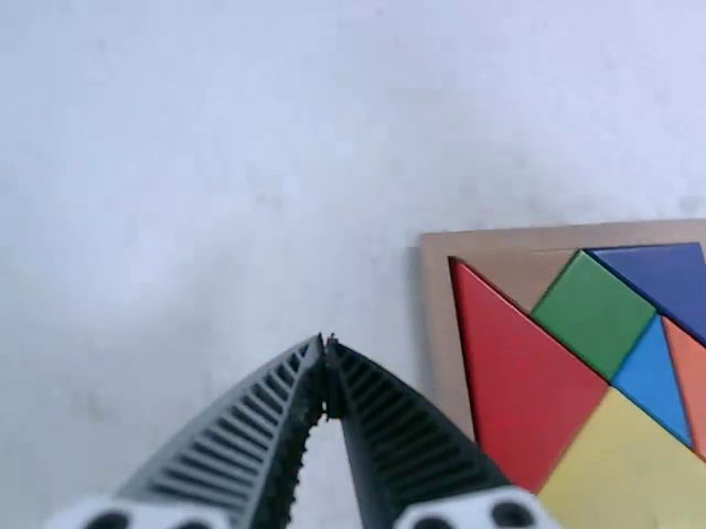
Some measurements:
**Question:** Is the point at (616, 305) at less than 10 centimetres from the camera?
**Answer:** no

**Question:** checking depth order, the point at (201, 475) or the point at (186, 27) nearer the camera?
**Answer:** the point at (201, 475)

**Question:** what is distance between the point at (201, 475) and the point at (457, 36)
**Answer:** 18.2 centimetres

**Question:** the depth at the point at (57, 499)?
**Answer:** 15.5 centimetres

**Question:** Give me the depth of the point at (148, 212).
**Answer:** 17.5 centimetres

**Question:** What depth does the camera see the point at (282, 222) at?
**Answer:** 17.7 centimetres

